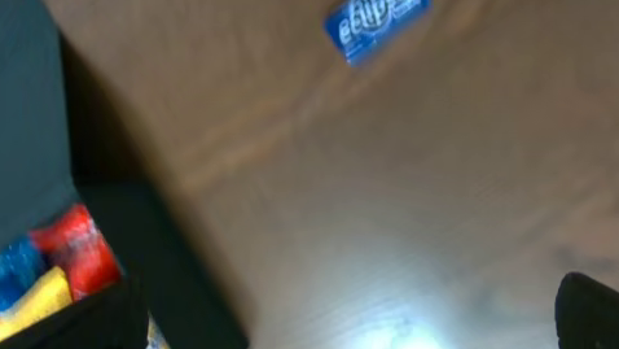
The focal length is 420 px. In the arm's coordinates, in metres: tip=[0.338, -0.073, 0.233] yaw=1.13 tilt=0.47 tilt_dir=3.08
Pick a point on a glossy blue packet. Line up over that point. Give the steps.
Glossy blue packet: at (393, 0)
Spot straight below the gripper: (405, 199)
Gap right in the picture ≈ -0.008 m
Gap up in the picture ≈ 0.149 m
Picture right, in the arm's axes = (cos(yaw), sin(yaw)) = (cos(1.13), sin(1.13)) = (0.427, 0.904)
Picture up, in the arm's axes = (-sin(yaw), cos(yaw)) = (-0.904, 0.427)
Move = gap right × picture right + gap up × picture up = -0.008 × (0.427, 0.904) + 0.149 × (-0.904, 0.427) = (-0.138, 0.056) m
New position = tip + move = (0.338, -0.073) + (-0.138, 0.056) = (0.200, -0.017) m
Distance to move = √((-0.138)² + 0.056²) = 0.149 m
Already lined up (within 0.02 m)? 0.149 ≥ 0.02, so no
